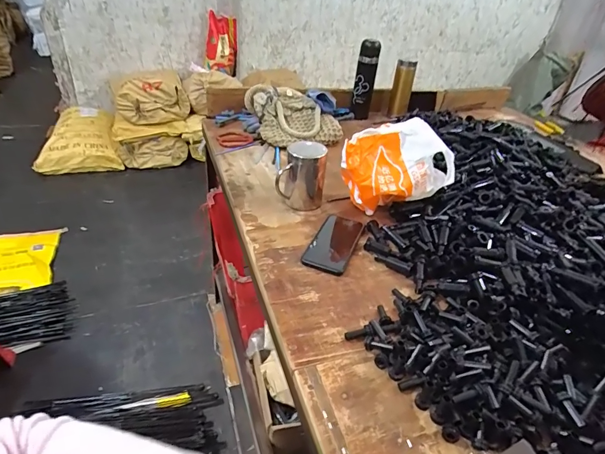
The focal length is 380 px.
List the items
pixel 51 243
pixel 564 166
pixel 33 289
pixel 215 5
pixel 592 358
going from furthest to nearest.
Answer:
1. pixel 215 5
2. pixel 51 243
3. pixel 33 289
4. pixel 564 166
5. pixel 592 358

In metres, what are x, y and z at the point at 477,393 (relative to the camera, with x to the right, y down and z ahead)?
(0.197, 0.186, 0.432)

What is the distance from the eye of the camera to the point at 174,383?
49.11 inches

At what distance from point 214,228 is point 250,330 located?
33.2cm

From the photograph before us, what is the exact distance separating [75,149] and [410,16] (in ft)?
7.138

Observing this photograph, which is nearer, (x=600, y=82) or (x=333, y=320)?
(x=333, y=320)

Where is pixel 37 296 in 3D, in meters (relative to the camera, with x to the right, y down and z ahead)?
(-0.964, 0.250, 1.396)

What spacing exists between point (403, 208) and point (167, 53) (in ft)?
6.817

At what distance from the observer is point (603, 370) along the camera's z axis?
46.6 centimetres

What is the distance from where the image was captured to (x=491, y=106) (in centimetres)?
138.9

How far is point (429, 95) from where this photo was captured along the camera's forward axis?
4.294 feet

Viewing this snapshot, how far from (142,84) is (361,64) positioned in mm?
1416

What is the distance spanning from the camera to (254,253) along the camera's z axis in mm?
651

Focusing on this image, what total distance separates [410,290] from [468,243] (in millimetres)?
144

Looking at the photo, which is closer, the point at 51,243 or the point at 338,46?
the point at 51,243

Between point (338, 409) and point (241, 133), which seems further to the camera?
point (241, 133)

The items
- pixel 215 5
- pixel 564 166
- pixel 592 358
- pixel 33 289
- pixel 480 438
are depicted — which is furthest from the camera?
pixel 215 5

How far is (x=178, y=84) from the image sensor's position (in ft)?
7.204

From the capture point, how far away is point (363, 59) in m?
1.109

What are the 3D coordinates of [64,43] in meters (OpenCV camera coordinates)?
(-1.415, -1.092, 2.284)

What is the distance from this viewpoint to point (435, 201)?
2.497ft

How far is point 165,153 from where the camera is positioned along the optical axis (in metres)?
2.283

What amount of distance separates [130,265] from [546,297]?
1.579 m
